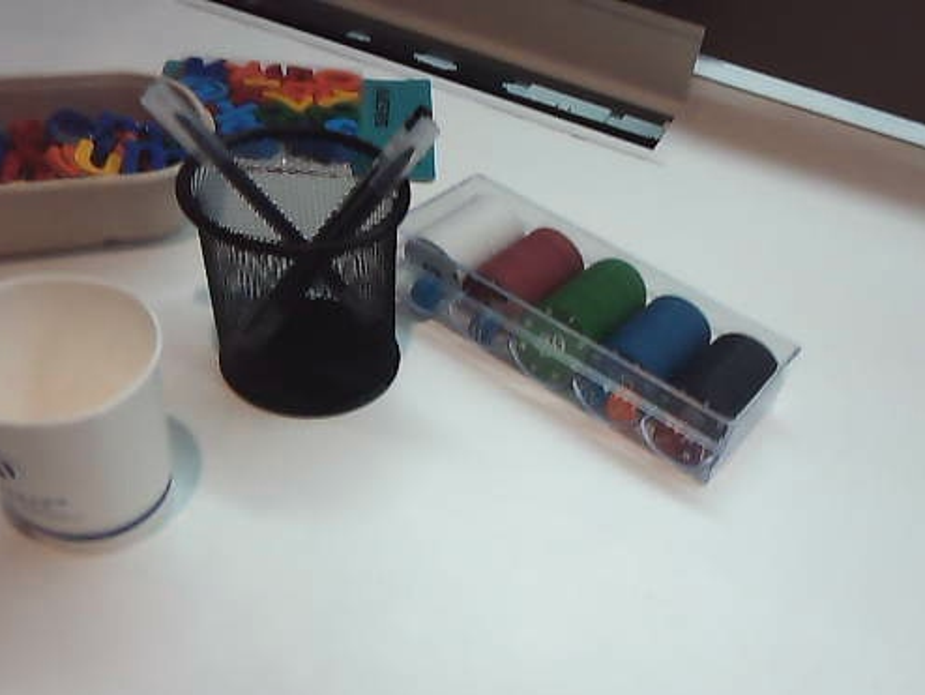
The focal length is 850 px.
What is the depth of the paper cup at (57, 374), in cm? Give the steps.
Real size ≈ 9.6 cm
Edges: (49, 275), (71, 540)
Apparent size = sqrt((71 - 49)^2 + (540 - 275)^2) = 266 px
Distance = focal length * real size / apparent size = 850 * 9.6 / 266 = 30.7 cm
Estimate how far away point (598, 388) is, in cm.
41.0
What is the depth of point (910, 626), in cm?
36.6
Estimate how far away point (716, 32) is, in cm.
66.1
